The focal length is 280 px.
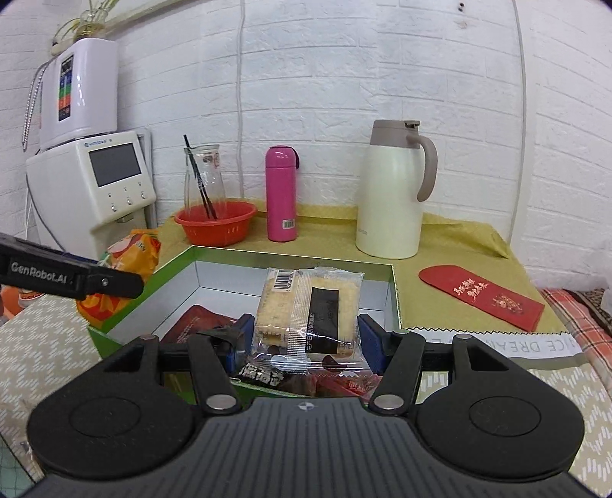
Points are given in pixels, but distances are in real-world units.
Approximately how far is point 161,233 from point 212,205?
17.9 centimetres

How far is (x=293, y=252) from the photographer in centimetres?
56.2

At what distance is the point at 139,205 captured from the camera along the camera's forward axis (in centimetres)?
66.0

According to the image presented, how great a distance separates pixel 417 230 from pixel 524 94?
1.403ft

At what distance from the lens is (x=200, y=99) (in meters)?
0.619

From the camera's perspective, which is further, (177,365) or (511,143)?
(511,143)

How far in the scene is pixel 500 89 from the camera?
0.451m

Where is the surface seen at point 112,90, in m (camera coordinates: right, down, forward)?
(-0.534, -0.434, 0.556)

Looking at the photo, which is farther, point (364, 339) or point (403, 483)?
point (364, 339)

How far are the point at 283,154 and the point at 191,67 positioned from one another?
1.245 ft

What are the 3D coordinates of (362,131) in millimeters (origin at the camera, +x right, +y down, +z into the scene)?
(118, -252, 572)

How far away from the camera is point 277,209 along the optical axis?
0.585 meters

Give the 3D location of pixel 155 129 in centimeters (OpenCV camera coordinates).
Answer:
(-43.1, -33.8, 67.5)

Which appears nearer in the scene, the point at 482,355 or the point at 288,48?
the point at 482,355

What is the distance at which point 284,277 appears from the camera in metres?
0.164

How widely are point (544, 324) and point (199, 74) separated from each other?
2.900 ft

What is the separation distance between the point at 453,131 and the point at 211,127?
1.872 ft

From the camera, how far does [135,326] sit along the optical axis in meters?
0.274

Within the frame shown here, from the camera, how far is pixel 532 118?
44.4cm

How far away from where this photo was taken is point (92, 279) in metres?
0.128

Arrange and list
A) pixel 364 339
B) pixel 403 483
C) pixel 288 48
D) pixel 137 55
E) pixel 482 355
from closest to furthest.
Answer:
pixel 403 483
pixel 482 355
pixel 364 339
pixel 288 48
pixel 137 55

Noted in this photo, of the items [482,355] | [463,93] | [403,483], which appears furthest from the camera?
[463,93]

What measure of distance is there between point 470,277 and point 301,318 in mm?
413
